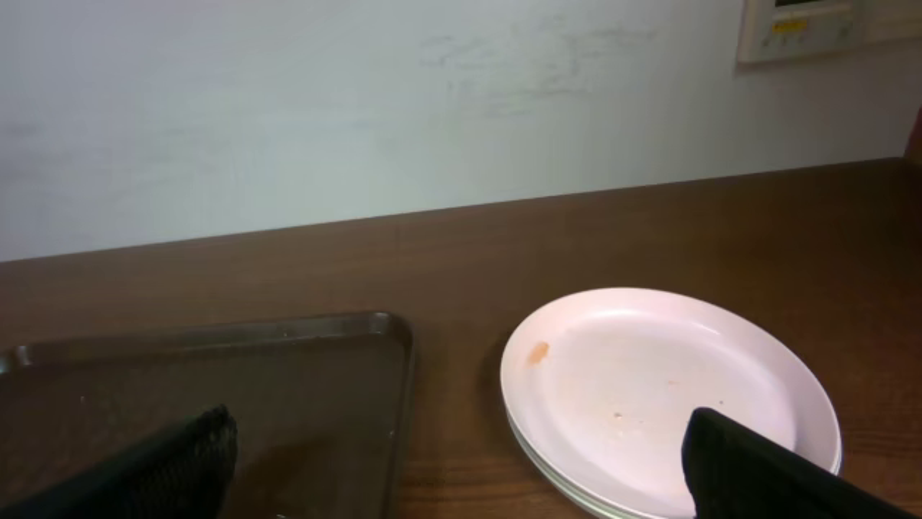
L/R offset to the brown tray near (309,376):
left: 11.7 cm
TCP to the brown tray near (309,376) along tool axis:
22.0 cm
